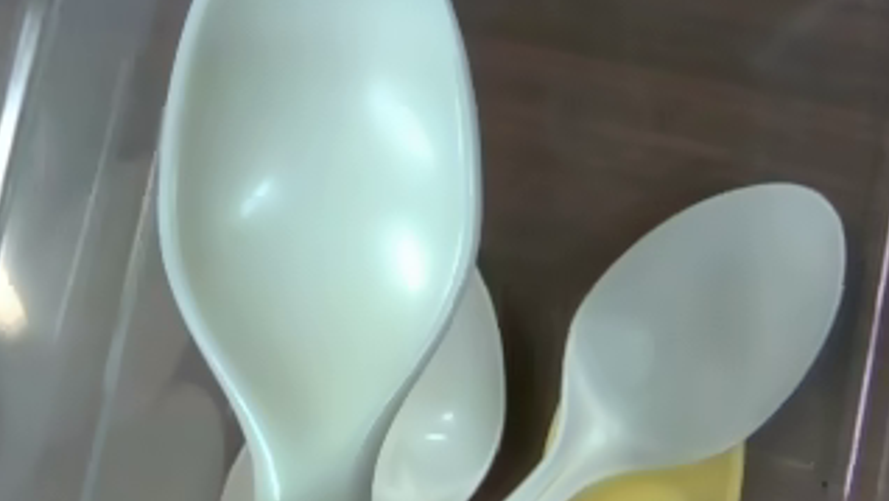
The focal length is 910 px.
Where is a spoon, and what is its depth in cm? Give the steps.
Pixel: (705, 309)
Endpoints: (570, 330), (688, 460)
Size in the image = √((688 - 570)² + (460 - 330)²) = 176 px
Real size ≈ 3.0 cm
Depth = focal length × real size / size in the image = 910 × 3.0 / 176 = 15.5 cm
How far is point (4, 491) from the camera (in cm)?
20.0
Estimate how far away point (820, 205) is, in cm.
16.5
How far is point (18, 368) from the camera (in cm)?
20.3
